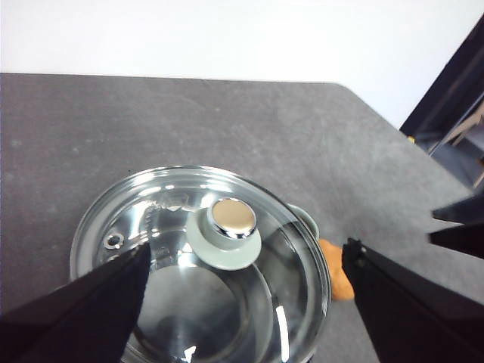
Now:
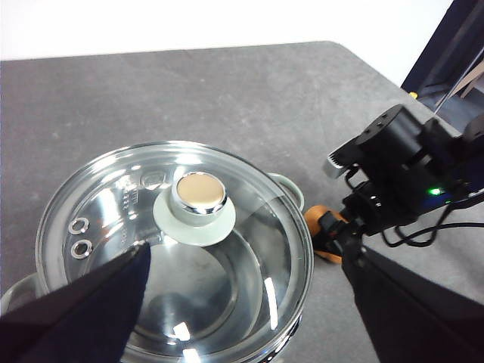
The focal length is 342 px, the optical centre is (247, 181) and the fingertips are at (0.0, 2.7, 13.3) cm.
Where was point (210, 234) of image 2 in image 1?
[235, 259]
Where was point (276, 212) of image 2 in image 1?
[294, 244]
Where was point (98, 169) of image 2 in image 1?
[134, 184]
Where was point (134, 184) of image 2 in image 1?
[159, 203]
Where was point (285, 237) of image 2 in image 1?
[302, 268]
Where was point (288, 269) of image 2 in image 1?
[303, 300]
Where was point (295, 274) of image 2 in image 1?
[312, 304]
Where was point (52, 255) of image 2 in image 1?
[84, 267]
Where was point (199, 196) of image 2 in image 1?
[232, 221]
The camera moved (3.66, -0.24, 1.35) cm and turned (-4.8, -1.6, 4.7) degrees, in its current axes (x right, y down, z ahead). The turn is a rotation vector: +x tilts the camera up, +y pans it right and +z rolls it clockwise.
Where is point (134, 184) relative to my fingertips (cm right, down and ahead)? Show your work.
Match in image 1: (159, 203)
Lens distortion: small
With the camera's turn undone = (159, 203) rotated by (4.8, 1.6, -4.7) degrees = (170, 181)
Disparity in x = 170 - 134 = 36 px
Pixels from centre = 170 - 247 = -77 px
Depth = (focal length · move right - pixels from centre · move ahead) / disparity = (342 · 3.66 - (-77) · 1.35) / 36 = (1251.72 - (-103.95)) / 36 = 1355.67 / 36 = 37.7 cm
Right of the camera ≈ -12.4 cm
Down from the camera ≈ 0.2 cm
Offset = (right, down, depth) - fingertips = (-12.4, 0.2, 37.7) - (0.0, 2.7, 13.3) = (-12.4, -2.5, 24.4) cm
Between the fingers? no
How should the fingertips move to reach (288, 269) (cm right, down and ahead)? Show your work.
Match in image 1: (303, 300)
Lens distortion: small
With the camera's turn undone = (303, 300) rotated by (4.8, 1.6, -4.7) degrees = (320, 264)
Disparity in x = 320 - 288 = 32 px
Pixels from centre = 320 - 247 = 73 px
Depth = (focal length · move right - pixels from centre · move ahead) / disparity = (342 · 3.66 - 73 · 1.35) / 32 = (1251.72 - 98.55) / 32 = 1153.17 / 32 = 36.0 cm
Right of the camera = (x - centre x) · depth / focal length = (288 - 247) · 36.0 / 342 = 4.3 cm
Down from the camera = (y - centre y) · depth / focal length = (269 - 181) · 36.0 / 342 = 9.3 cm
Offset = (right, down, depth) - fingertips = (4.3, 9.3, 36.0) - (0.0, 2.7, 13.3) = (4.3, 6.6, 22.7) cm
Between the fingers? no
